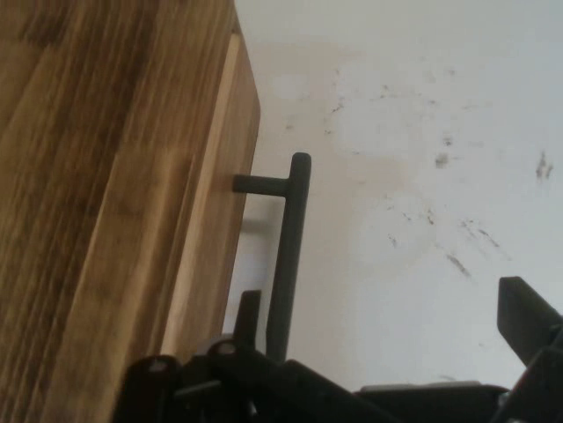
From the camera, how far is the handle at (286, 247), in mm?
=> Maybe 368 millimetres.
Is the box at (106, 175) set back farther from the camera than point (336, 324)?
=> nope
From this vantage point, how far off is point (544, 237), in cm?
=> The camera is 42.3 centimetres from point (544, 237).
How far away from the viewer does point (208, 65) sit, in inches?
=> Estimated at 13.9 inches.
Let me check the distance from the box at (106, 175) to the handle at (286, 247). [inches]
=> Straight line: 5.0 inches.
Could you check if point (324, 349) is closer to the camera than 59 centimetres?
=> yep
